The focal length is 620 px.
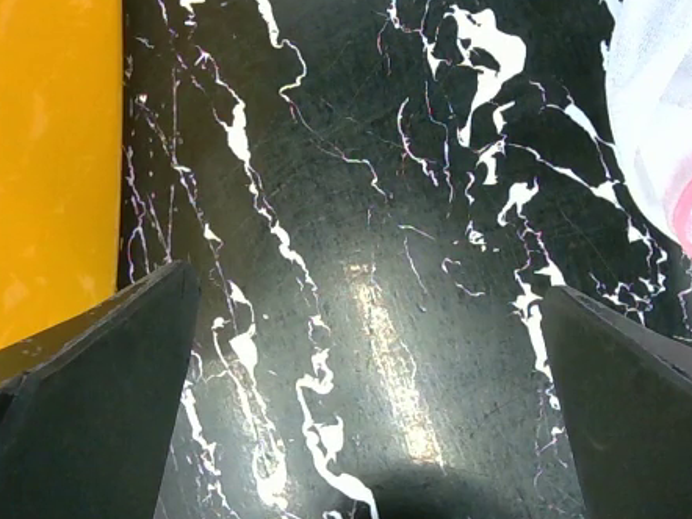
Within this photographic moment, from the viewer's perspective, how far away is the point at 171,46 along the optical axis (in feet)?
0.996

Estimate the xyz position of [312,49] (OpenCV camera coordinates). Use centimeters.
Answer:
(-1.5, -9.7, 27.7)

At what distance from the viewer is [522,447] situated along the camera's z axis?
0.911ft

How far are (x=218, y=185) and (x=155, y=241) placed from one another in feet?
0.166

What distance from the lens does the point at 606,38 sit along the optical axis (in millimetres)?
231

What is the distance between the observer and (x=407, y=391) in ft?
0.961

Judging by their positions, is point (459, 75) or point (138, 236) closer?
point (459, 75)

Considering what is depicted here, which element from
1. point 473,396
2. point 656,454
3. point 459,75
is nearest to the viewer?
point 656,454

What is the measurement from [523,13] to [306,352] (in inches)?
7.31

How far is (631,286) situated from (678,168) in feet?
0.287

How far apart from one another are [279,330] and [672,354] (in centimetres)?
23.2

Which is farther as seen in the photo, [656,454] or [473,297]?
[473,297]

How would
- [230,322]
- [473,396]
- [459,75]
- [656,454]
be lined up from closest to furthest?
[656,454], [459,75], [473,396], [230,322]

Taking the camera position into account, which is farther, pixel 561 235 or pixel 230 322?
pixel 230 322

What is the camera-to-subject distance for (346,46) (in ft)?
0.888

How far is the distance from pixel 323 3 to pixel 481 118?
3.51 inches

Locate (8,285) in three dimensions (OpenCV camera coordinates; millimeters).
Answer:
(-139, 10, 258)

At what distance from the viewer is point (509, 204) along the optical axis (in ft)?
0.846

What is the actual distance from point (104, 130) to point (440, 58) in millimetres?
166

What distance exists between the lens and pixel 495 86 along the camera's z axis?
0.250 m

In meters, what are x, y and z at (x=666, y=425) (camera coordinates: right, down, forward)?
(0.046, 0.024, 0.087)

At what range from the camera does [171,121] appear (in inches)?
12.29

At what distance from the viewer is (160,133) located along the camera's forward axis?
31.6 centimetres
